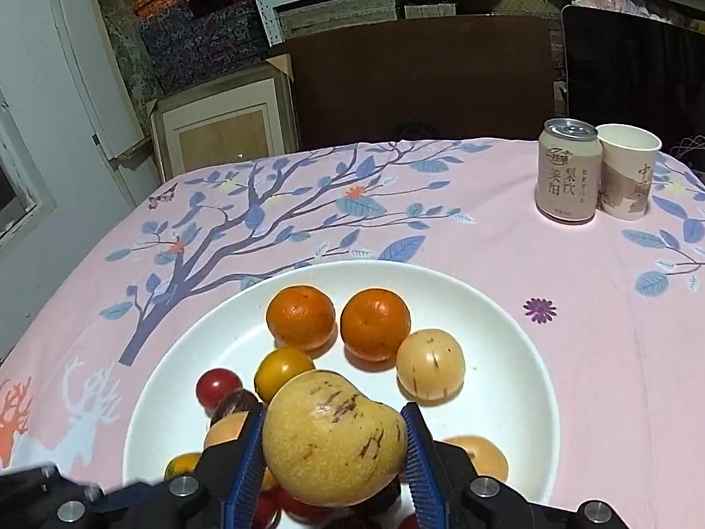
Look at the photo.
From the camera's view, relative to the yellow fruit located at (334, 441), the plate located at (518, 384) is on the right.
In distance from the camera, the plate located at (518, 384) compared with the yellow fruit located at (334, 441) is farther.
